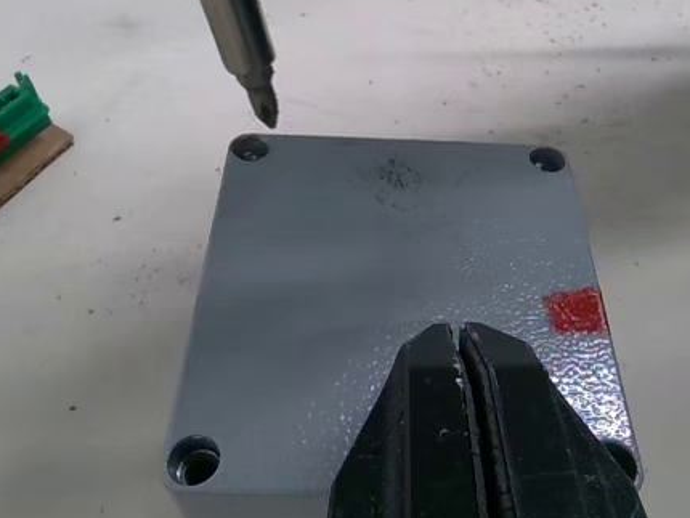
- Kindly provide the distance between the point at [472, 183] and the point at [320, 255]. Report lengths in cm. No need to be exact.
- About 4 centimeters apart.
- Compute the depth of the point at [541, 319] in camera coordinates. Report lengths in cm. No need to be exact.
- That's 11 centimeters.
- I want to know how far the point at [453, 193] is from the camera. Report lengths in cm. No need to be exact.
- Around 13 centimeters.
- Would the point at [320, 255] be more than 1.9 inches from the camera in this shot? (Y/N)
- Y
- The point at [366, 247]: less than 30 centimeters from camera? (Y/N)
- Y
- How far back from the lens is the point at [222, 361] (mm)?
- The depth is 107 millimeters.
